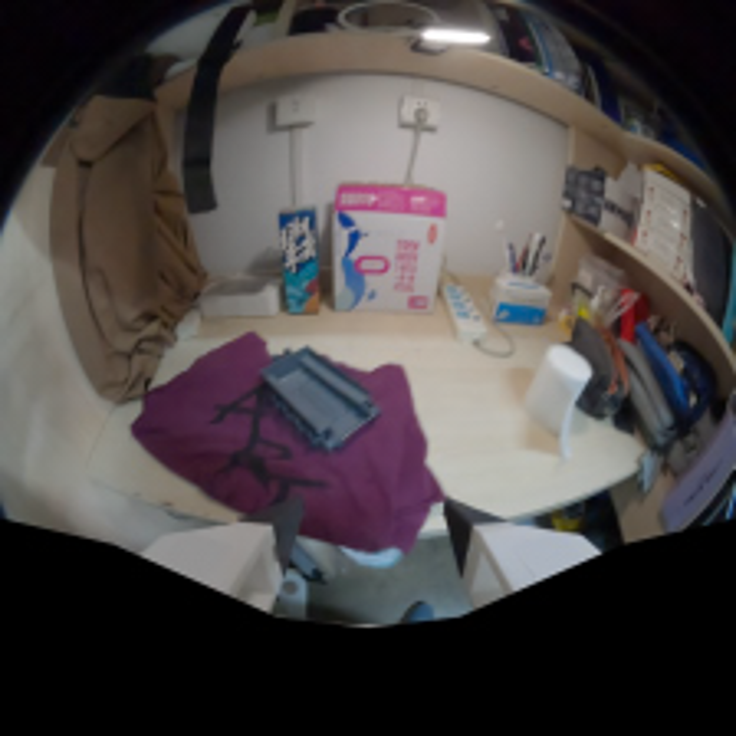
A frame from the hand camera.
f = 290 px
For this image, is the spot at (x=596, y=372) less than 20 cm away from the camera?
no
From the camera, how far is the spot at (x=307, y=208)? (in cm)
47.3
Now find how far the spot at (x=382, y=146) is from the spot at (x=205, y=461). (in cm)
72.2
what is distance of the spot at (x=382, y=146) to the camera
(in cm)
51.9
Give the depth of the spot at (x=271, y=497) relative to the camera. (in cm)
30.0
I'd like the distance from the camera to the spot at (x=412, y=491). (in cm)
30.0
